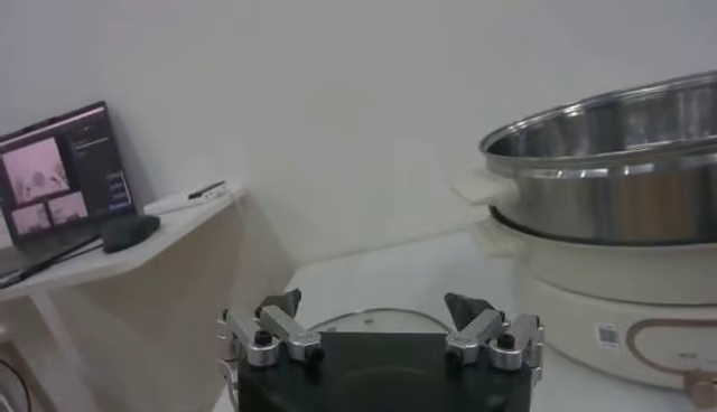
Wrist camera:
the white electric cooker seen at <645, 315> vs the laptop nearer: The white electric cooker.
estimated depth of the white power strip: 29.2in.
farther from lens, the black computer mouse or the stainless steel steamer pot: The black computer mouse.
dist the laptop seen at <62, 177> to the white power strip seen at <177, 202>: 12.6in.
